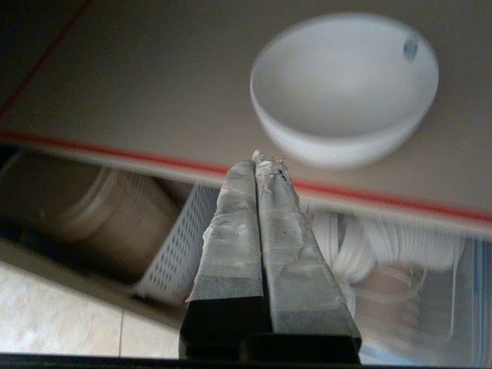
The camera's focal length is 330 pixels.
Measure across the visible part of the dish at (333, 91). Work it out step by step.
Physical size ~ 11.6 cm
Edges: (251, 94), (437, 88)
Size in the image = sqrt((437 - 251)**2 + (94 - 88)**2) = 186 px
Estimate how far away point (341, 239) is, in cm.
42.5
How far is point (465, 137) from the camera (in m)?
0.240
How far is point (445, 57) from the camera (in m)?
0.280
